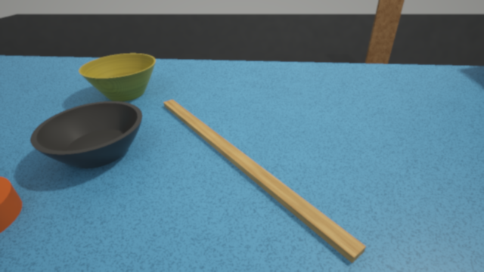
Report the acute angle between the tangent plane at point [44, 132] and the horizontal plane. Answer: 66°
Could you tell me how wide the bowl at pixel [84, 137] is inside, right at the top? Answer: 3 inches
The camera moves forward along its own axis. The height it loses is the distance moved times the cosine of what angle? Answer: 57°
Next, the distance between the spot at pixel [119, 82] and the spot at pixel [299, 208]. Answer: 10 inches
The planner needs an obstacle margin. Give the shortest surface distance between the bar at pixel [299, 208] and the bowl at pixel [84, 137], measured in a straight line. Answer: 2 inches
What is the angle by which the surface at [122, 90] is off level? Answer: 60°
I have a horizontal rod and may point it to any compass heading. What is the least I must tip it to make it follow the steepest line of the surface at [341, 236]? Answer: 0°
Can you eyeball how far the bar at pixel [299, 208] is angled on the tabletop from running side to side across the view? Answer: 53°
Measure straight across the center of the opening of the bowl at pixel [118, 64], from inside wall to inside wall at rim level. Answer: 4 inches
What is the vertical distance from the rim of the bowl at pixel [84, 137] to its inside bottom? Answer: 1 inch
